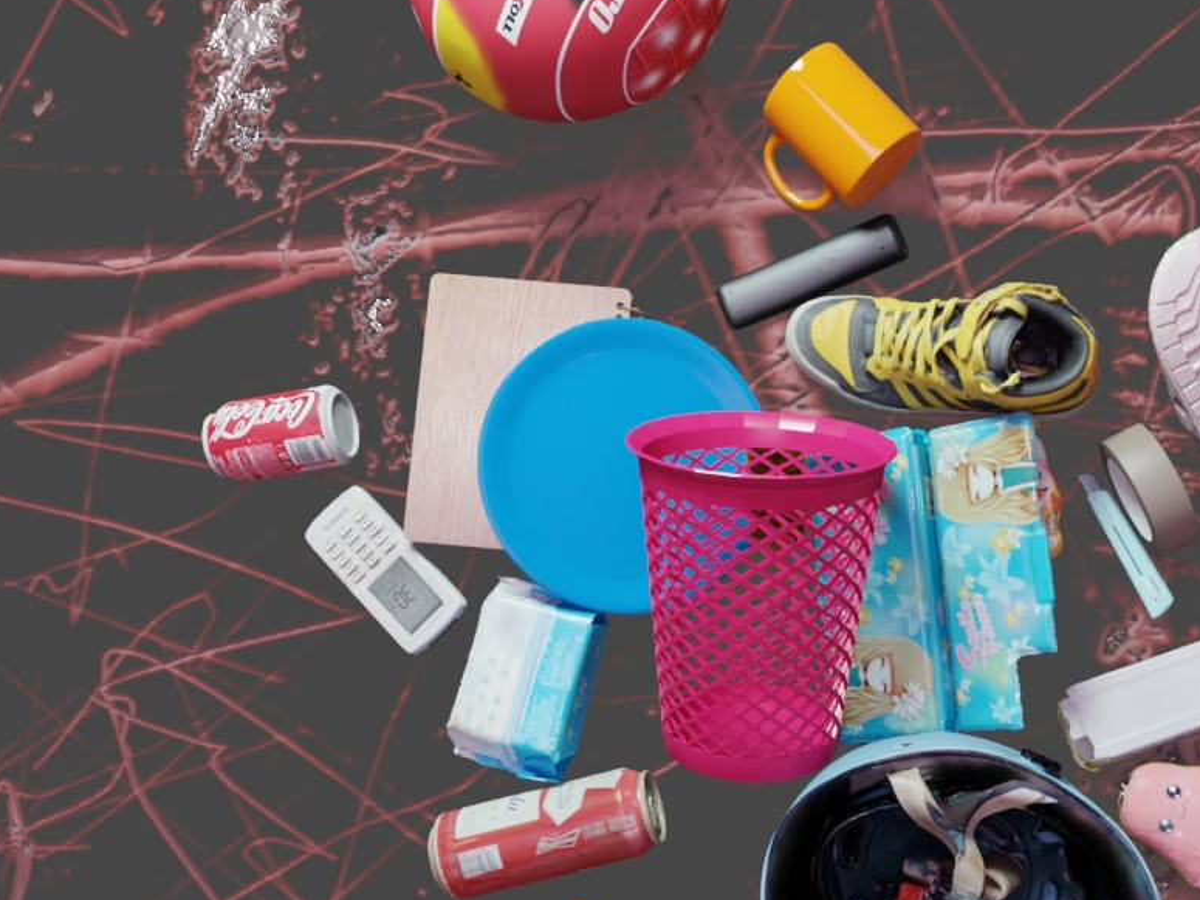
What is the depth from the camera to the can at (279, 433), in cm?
111.6
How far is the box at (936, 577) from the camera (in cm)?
103.1
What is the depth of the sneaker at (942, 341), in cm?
103.4
